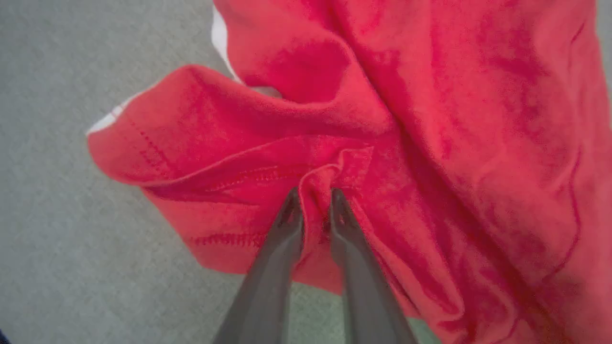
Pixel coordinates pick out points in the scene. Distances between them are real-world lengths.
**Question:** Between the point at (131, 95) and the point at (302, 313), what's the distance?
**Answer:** They're about 4.8 inches apart.

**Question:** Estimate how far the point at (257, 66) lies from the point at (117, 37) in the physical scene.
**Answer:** ~3.0 inches

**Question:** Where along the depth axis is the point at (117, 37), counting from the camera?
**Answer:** 4.4 inches from the camera.

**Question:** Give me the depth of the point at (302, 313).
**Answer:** 3.7 inches.

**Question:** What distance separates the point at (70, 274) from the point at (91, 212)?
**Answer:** Roughly 1.1 inches.

